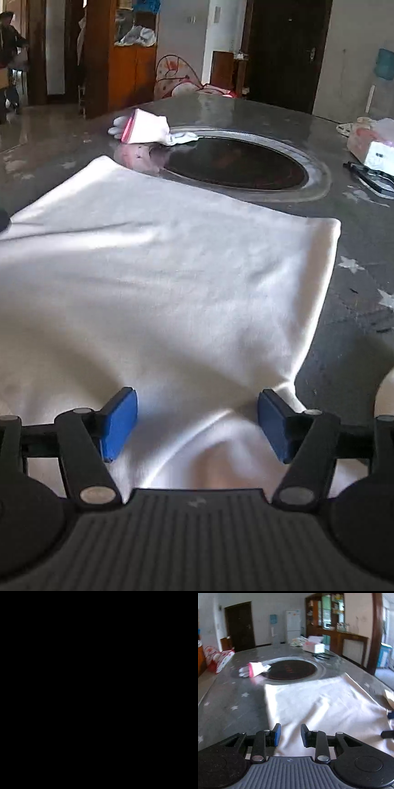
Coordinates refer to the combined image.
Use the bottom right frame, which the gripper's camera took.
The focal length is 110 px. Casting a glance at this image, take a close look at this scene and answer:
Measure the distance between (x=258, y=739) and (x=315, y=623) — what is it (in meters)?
4.349

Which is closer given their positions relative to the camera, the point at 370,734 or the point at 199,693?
the point at 370,734

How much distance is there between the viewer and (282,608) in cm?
330.3

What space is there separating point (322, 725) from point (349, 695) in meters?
0.130

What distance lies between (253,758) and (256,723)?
16.0cm

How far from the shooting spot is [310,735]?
0.101 meters

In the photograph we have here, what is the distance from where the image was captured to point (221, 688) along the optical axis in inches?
12.17

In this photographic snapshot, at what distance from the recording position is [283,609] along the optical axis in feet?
10.943

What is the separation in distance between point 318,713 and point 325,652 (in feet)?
1.548

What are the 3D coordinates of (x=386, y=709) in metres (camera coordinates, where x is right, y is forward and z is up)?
(0.238, 0.220, -0.041)

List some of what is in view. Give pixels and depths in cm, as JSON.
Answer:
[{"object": "fridge", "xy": [293, 625], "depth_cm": 346.6}]

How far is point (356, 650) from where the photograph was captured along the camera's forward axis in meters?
2.165

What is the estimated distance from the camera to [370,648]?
5.606 ft

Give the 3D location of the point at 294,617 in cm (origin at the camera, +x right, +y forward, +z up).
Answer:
(-1.8, 330.5, 256.4)

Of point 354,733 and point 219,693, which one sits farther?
point 219,693

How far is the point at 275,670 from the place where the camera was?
1.324 ft

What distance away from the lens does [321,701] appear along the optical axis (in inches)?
9.83

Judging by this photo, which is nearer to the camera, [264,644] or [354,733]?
[354,733]
